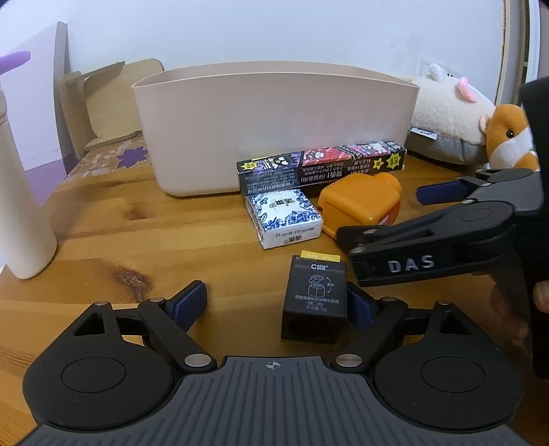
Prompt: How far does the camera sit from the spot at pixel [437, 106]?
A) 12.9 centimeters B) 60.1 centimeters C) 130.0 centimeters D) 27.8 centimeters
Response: D)

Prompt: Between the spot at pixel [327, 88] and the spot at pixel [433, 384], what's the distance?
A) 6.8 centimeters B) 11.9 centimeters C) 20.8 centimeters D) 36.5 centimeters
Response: C)

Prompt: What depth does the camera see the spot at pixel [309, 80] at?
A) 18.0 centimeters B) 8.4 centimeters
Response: A)

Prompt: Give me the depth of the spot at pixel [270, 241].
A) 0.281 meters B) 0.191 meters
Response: B)

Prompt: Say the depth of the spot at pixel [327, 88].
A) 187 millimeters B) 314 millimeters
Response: A)

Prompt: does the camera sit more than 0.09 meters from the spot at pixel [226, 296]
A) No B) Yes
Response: B)

